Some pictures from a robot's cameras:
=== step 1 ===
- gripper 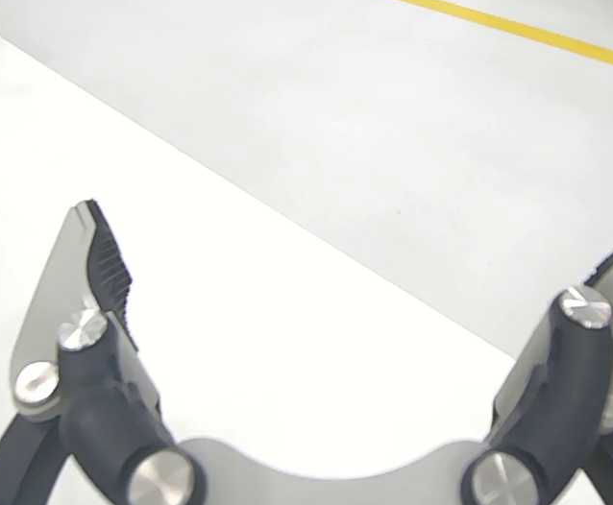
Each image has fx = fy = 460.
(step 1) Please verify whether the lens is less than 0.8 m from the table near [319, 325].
yep
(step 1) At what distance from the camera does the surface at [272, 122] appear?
approximately 1.33 m
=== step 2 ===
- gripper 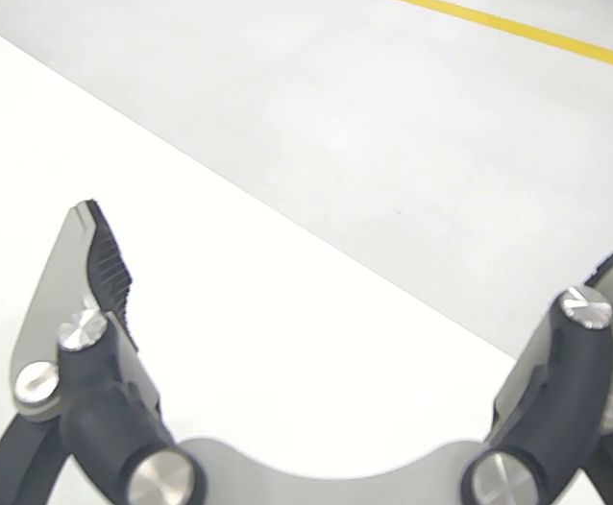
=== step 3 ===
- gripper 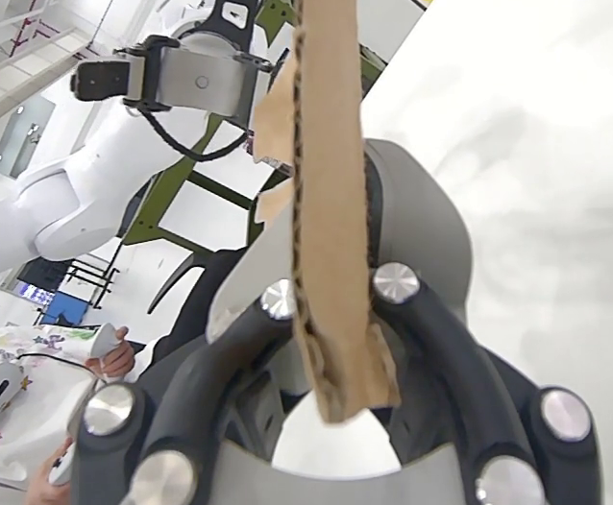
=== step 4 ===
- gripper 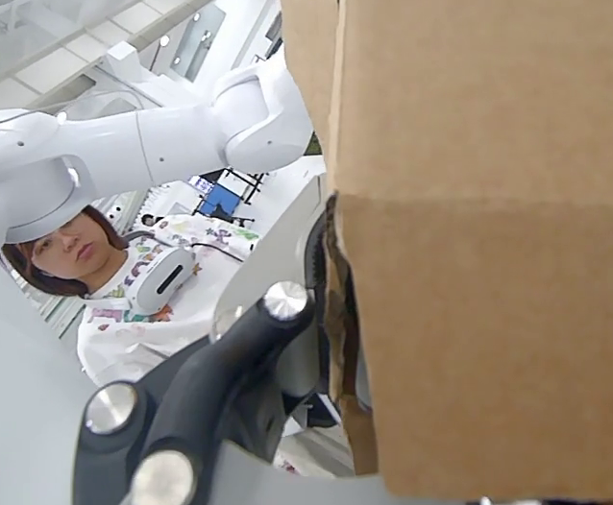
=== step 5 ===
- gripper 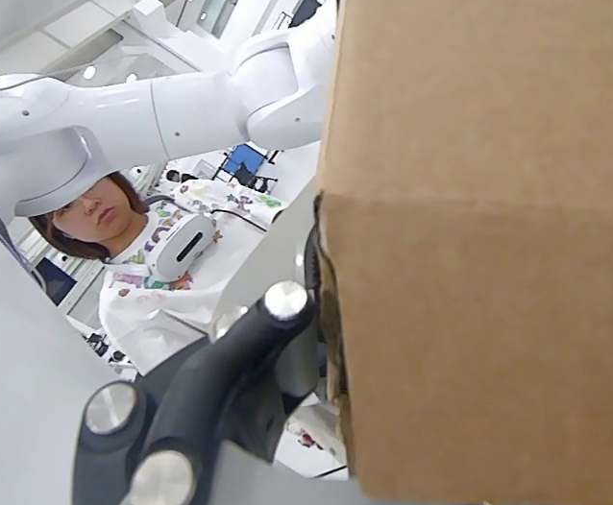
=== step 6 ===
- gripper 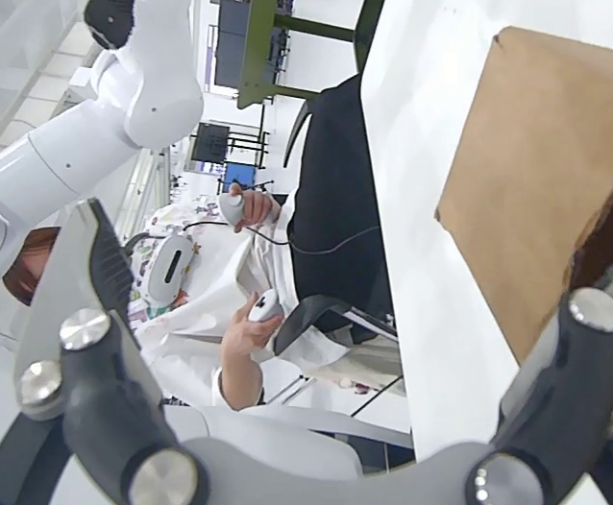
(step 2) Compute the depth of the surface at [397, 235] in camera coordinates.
approximately 1.10 m
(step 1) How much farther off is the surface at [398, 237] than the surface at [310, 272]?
approximately 0.72 m
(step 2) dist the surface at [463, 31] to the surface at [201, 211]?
approximately 1.51 m
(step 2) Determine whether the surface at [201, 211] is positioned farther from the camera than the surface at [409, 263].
nope
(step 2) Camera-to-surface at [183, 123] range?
approximately 1.33 m
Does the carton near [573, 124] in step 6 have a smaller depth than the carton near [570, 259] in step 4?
nope
